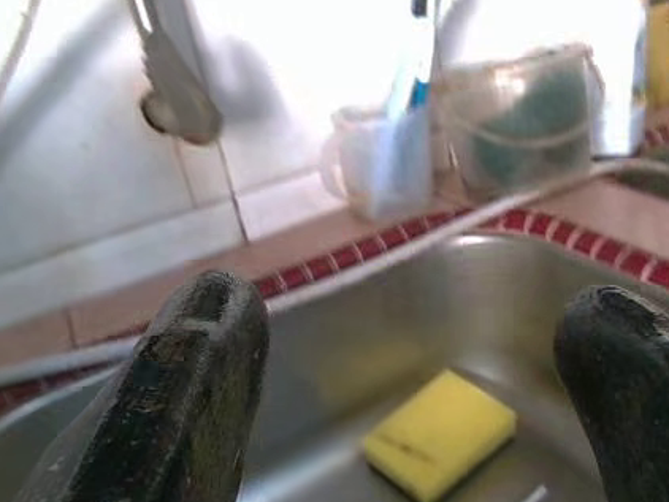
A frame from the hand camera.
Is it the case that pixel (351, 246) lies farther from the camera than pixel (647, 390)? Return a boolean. True
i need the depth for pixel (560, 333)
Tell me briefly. The camera is 0.103 metres from pixel (560, 333).
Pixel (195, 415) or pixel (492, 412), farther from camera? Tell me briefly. Pixel (492, 412) is the farther one.
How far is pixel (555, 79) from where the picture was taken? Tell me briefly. Roughly 0.423 metres.
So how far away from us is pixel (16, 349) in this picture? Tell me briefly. Somewhere near 0.389 metres.
